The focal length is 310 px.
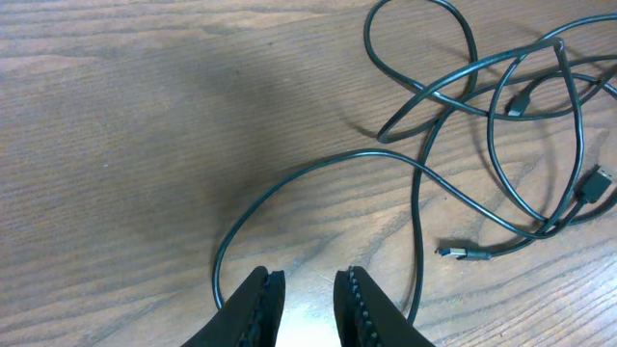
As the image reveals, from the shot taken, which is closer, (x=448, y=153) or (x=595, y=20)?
(x=448, y=153)

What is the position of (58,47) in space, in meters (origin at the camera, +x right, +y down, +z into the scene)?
(-0.188, -0.094, 0.231)

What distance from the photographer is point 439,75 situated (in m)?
0.275

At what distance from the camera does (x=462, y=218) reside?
0.796 ft

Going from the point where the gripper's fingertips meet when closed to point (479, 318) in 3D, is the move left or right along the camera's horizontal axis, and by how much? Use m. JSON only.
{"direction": "right", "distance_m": 0.123}

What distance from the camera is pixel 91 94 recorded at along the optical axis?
22.5cm

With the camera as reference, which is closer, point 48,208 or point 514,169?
point 48,208

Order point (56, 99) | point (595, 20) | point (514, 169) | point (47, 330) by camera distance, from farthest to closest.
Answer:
point (595, 20)
point (514, 169)
point (56, 99)
point (47, 330)

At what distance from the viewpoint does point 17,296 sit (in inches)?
7.36

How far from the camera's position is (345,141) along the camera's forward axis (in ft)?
0.805

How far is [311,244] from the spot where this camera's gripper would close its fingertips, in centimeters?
12.7

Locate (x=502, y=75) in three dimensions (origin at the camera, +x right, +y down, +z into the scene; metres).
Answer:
(0.162, -0.083, 0.262)

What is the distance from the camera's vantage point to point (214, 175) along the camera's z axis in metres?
0.223

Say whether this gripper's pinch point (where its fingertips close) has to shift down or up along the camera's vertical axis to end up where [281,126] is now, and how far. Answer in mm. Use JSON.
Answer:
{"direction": "up", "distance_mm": 70}

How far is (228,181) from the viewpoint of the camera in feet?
0.734

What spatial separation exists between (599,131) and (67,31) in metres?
0.459

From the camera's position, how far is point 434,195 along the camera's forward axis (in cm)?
24.4

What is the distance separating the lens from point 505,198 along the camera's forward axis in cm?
25.3

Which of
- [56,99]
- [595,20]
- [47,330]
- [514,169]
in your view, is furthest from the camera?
[595,20]

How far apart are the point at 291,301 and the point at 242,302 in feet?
0.493

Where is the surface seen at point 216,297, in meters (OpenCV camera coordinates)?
(-0.061, 0.080, 0.201)

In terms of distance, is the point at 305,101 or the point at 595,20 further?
the point at 595,20

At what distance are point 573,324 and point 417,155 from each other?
17.2 centimetres

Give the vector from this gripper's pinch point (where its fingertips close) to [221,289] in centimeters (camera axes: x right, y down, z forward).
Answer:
(-5.8, 4.2, 10.9)

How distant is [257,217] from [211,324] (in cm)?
16.0

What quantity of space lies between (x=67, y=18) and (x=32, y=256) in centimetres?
17.8

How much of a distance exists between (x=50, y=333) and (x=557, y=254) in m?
0.359
